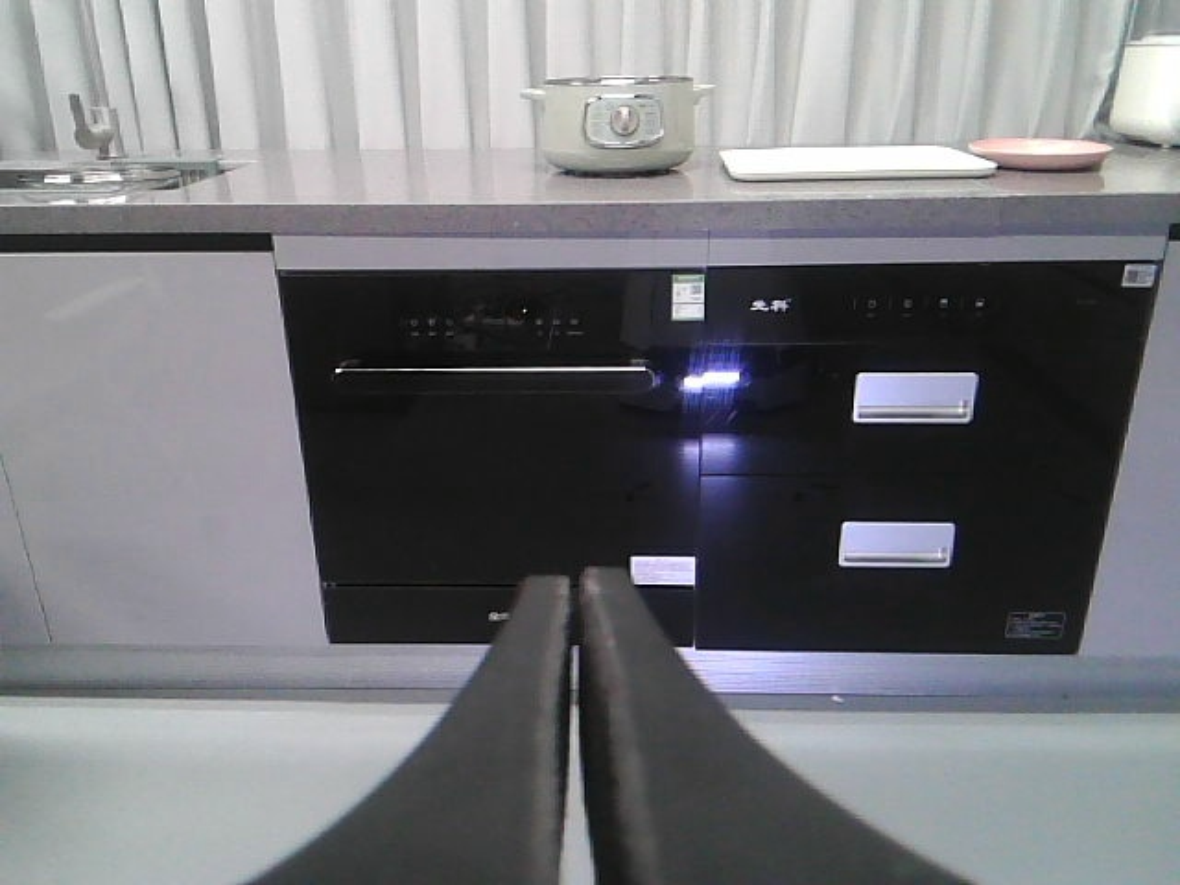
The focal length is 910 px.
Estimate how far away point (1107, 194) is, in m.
1.157
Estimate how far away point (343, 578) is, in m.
1.423
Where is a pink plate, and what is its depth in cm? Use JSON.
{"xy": [1059, 148], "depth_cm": 143.2}
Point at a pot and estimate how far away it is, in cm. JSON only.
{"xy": [603, 124], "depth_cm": 133.7}
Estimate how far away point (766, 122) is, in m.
1.743
